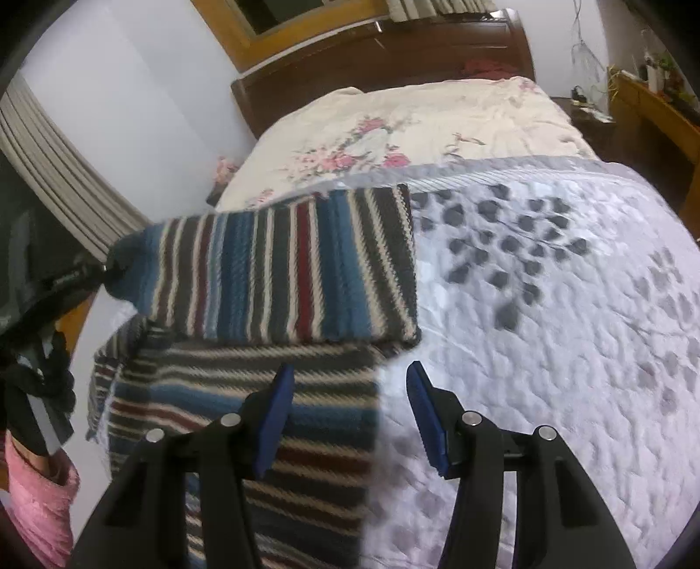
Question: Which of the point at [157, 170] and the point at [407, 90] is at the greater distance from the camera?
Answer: The point at [157, 170].

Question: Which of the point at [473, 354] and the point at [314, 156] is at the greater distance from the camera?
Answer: The point at [314, 156].

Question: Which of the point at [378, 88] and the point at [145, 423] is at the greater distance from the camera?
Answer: The point at [378, 88].

